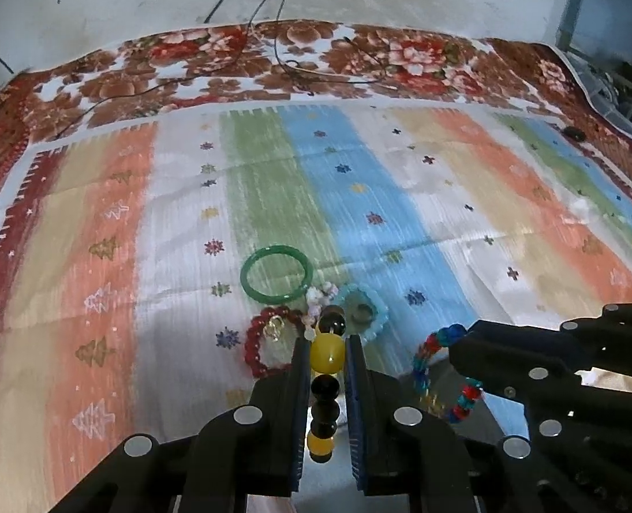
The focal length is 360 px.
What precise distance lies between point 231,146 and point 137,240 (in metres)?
0.23

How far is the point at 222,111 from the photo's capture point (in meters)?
0.61

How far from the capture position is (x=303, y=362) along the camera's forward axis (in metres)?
0.10

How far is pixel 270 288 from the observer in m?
0.35

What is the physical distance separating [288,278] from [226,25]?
876 millimetres

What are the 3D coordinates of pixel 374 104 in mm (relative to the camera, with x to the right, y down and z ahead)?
(120, -318, 685)

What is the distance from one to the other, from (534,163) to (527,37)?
2.862 feet

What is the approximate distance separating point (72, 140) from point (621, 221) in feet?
3.49

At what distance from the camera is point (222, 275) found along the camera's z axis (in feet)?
1.17

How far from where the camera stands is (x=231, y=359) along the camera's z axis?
0.29 m

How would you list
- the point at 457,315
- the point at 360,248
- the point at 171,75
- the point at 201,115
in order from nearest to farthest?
the point at 457,315 < the point at 360,248 < the point at 201,115 < the point at 171,75

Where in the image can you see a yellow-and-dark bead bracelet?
(324, 360)

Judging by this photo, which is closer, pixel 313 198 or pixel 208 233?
pixel 208 233

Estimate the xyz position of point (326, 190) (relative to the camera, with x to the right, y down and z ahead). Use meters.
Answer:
(0.014, -0.088, 0.463)

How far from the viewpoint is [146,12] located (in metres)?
0.76

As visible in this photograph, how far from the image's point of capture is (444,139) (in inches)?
23.61

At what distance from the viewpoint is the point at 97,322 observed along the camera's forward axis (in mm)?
300

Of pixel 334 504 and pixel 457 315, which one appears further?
pixel 457 315
